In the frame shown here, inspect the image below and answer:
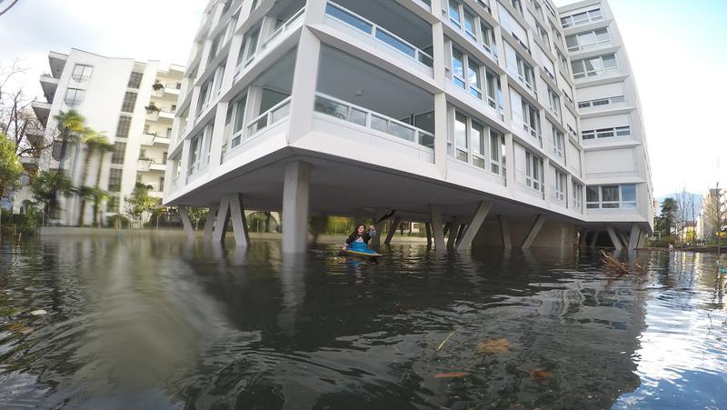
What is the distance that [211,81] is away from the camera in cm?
1950

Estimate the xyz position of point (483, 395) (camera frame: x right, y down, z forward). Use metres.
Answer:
(0.64, 1.01, 1.81)

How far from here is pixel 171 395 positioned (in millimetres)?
1697

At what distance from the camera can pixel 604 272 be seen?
9656 mm

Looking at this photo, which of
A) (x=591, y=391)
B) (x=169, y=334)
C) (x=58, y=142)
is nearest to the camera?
(x=591, y=391)

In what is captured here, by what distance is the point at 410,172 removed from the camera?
11.4 m

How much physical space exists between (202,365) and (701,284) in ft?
32.6

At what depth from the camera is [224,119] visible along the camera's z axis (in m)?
14.8

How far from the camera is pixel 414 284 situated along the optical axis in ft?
20.0

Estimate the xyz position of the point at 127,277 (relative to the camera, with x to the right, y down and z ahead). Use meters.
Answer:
(-4.05, 1.25, 5.83)

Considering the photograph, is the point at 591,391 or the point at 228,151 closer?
the point at 591,391

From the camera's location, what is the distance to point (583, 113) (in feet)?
105

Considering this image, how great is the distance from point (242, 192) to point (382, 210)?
9335mm

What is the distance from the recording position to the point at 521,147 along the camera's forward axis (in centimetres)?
1900

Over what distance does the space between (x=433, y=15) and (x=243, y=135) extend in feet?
28.0

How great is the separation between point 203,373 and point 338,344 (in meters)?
0.98

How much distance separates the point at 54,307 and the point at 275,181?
1020 cm

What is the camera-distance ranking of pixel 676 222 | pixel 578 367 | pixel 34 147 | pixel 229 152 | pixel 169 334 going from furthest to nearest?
pixel 676 222 → pixel 34 147 → pixel 229 152 → pixel 169 334 → pixel 578 367

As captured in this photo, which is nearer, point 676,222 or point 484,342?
point 484,342

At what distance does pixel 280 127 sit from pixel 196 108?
13.7 m

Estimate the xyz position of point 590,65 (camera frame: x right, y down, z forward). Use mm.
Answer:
(22384, -13727, 33500)

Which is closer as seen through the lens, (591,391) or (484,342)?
(591,391)

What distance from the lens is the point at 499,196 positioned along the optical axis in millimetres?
16109
